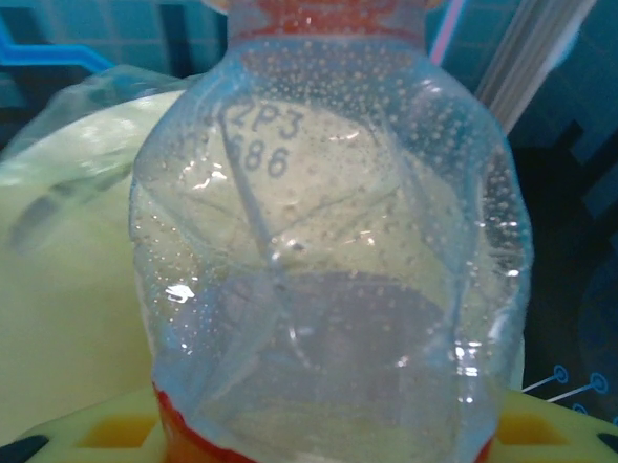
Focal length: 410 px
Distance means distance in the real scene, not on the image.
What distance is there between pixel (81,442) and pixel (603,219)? 0.392 metres
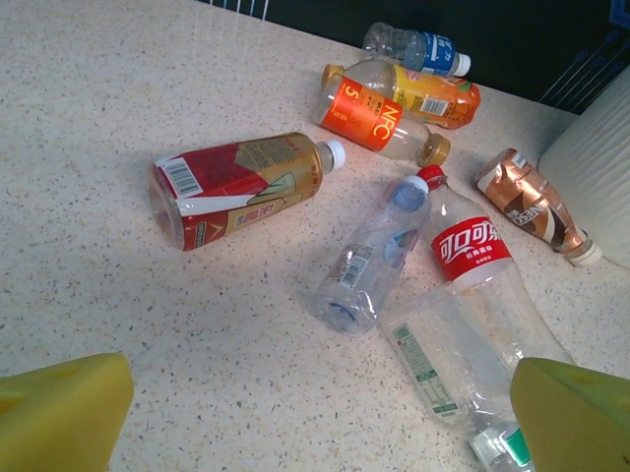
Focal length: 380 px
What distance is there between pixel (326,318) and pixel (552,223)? 0.300 metres
